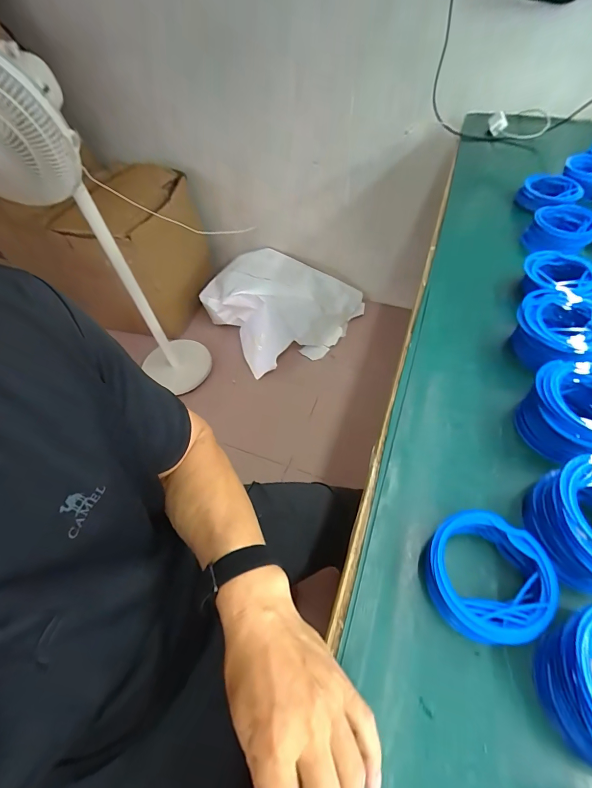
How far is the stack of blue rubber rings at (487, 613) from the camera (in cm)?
30.9
